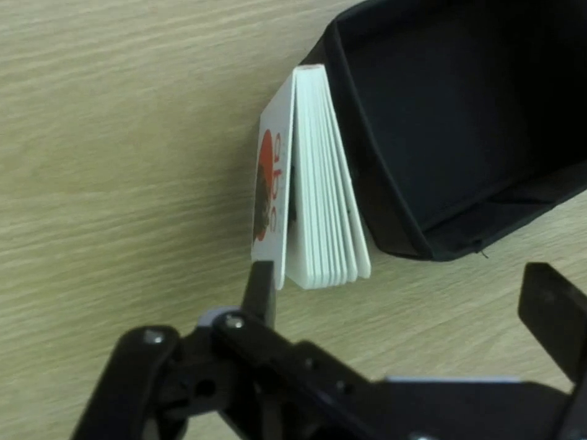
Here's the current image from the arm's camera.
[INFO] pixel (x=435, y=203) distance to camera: 29 centimetres
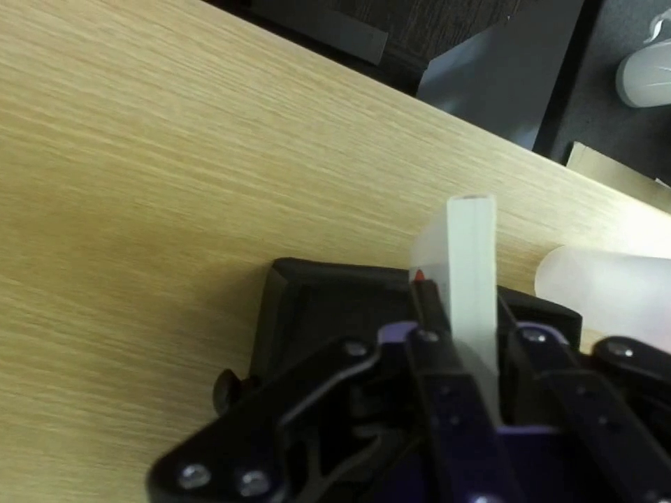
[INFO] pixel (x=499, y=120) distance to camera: 60 centimetres
